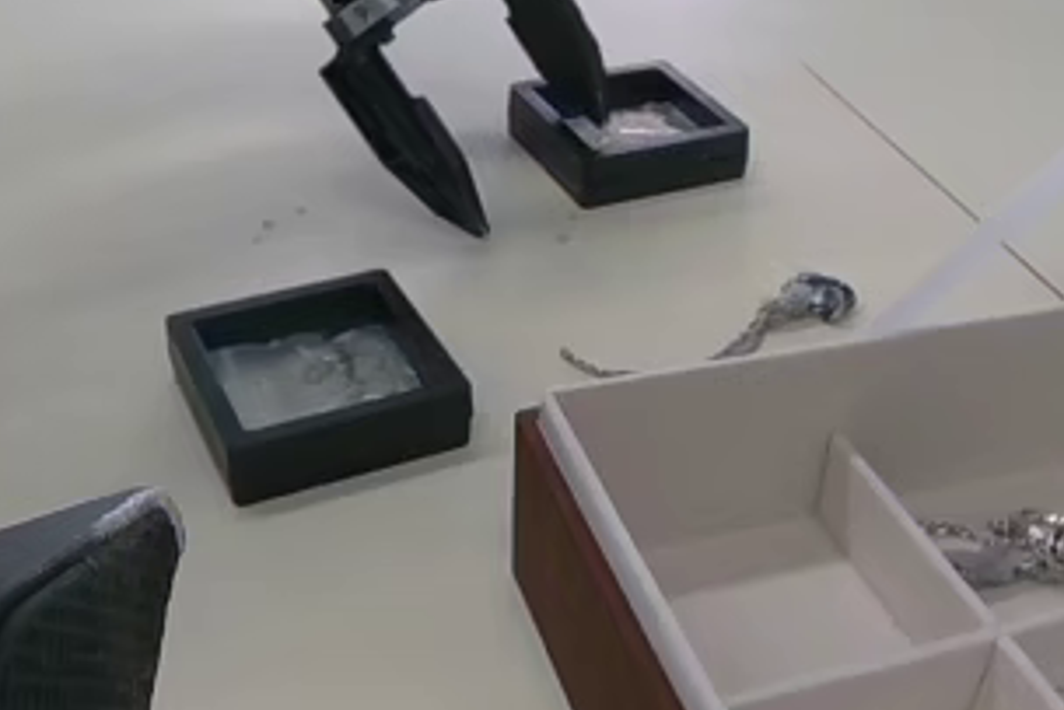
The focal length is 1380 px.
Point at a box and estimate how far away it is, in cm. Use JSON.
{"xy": [323, 449], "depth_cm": 36.3}
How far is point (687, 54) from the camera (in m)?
0.596
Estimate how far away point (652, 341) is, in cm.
42.6
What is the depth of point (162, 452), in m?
0.377
